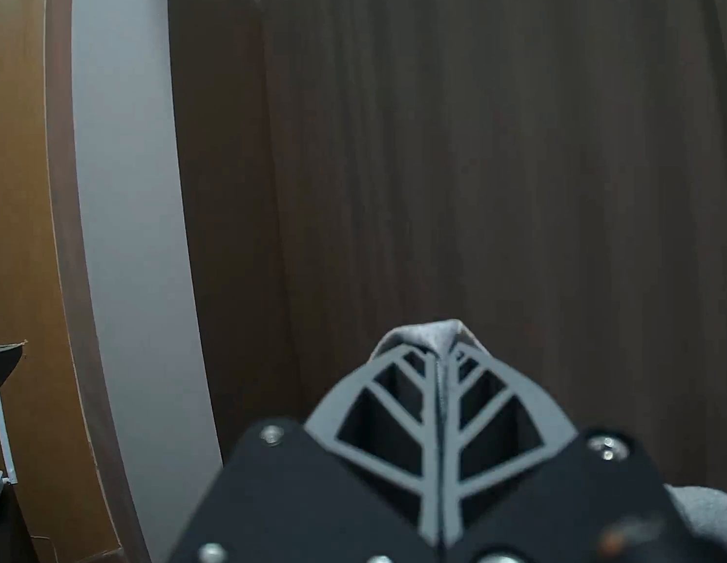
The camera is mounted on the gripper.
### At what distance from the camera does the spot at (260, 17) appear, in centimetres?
207.9 cm

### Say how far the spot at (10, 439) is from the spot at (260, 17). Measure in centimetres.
189.9 cm

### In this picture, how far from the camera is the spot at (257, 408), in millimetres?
2127 mm

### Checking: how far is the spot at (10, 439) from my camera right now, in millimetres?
1393 mm

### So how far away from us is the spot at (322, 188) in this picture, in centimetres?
181.6 cm

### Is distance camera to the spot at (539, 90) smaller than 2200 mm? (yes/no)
Yes

